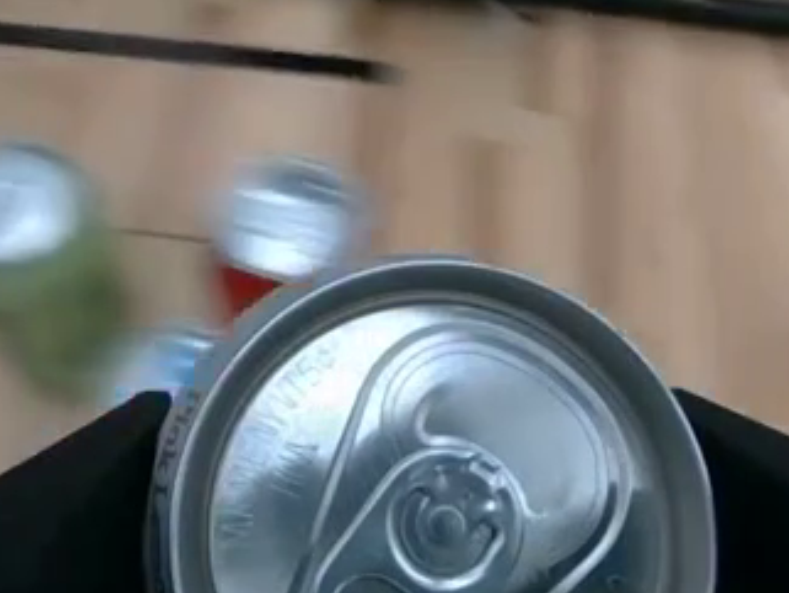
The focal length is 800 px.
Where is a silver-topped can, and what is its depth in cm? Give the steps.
Position in the image: (431, 559)
Endpoints: (153, 489), (709, 489)
Size in the image = 709 − 153 = 556 px
Real size ≈ 5.7 cm
Distance from the camera = focal length × real size / size in the image = 800 × 5.7 / 556 = 8.2 cm
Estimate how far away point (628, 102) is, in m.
0.540
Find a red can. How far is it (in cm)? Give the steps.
Position in the image: (293, 215)
Endpoints: (214, 257), (352, 187)
Size in the image = √((352 − 214)² + (257 − 187)²) = 155 px
Real size ≈ 5.6 cm
Distance from the camera = focal length × real size / size in the image = 800 × 5.6 / 155 = 28.9 cm
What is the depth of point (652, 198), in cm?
50.2
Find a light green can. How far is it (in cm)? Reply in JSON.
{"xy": [15, 232], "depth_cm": 27.7}
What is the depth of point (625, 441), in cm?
8.3
